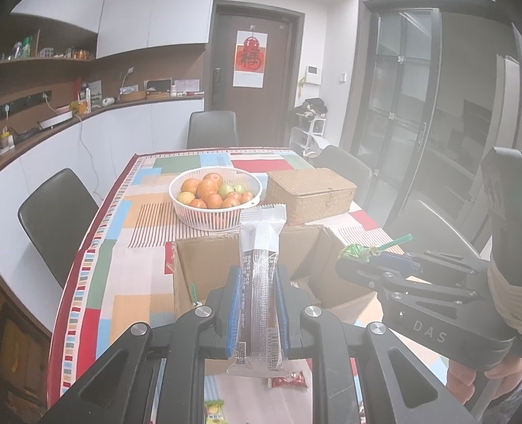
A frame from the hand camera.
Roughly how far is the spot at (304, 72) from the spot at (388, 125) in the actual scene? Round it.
110 centimetres
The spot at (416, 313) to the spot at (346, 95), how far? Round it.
204 centimetres
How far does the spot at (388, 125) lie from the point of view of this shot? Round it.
136 centimetres
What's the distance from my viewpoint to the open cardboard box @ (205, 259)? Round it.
29 centimetres
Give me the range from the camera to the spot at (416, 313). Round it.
8 centimetres
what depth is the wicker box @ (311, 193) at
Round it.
53 centimetres
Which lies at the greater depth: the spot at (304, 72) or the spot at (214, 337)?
the spot at (304, 72)
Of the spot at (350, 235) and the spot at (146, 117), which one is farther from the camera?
the spot at (146, 117)
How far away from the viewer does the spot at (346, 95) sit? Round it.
163 centimetres
